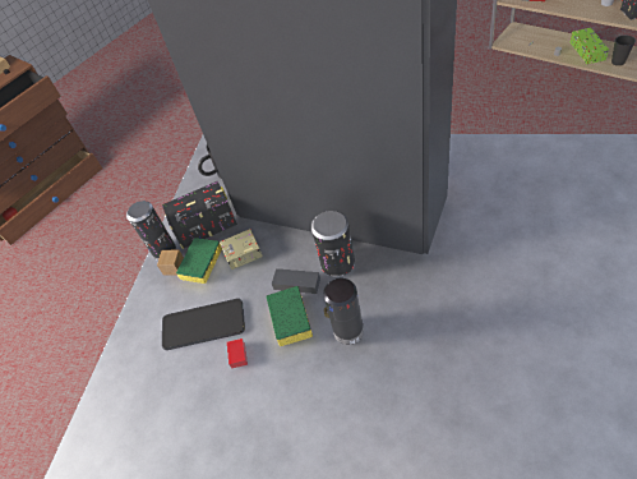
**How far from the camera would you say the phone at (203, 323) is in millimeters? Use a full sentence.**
The depth at the phone at (203, 323) is 988 millimeters.

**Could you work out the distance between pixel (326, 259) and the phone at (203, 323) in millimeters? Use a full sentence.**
A straight line from pixel (326, 259) to the phone at (203, 323) would be 258 millimeters long.

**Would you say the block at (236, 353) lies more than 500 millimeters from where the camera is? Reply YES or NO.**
YES.

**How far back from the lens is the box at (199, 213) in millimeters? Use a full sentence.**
Along the camera's viewing axis, the box at (199, 213) is 1077 millimeters out.

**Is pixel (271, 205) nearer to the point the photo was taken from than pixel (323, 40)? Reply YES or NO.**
NO.

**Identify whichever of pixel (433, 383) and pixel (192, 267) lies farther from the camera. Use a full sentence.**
Out of pixel (433, 383) and pixel (192, 267), the one further from the camera is pixel (192, 267).

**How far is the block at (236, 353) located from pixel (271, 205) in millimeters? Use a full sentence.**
Measured point to point, the block at (236, 353) and pixel (271, 205) are 310 millimeters apart.

